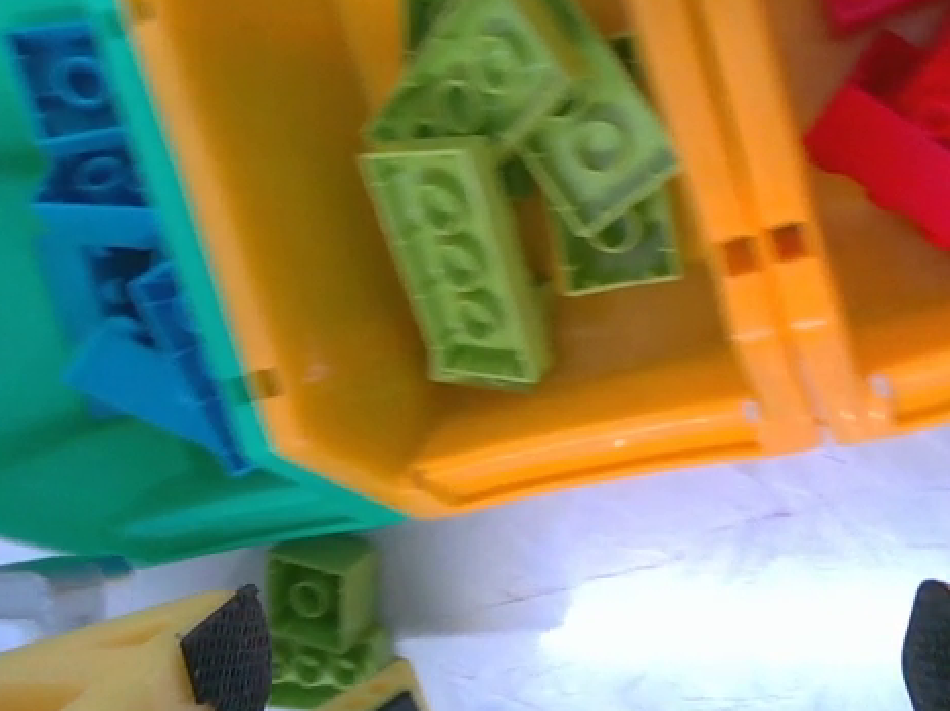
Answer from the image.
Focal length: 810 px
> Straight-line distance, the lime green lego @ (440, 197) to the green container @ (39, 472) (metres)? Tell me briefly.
About 0.173 meters.
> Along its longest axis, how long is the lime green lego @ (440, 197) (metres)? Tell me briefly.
around 0.065 meters
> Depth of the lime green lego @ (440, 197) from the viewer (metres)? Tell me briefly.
0.191 meters from the camera.
